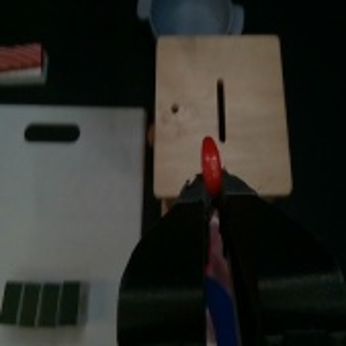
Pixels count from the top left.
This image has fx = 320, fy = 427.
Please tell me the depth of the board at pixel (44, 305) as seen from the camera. About 39.8 cm from the camera.
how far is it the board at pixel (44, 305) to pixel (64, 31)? Approximately 32.3 cm.
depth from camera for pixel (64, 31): 53.3 cm.
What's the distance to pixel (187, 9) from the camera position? I'd estimate 51.6 cm.
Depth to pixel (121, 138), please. It's about 48.4 cm away.
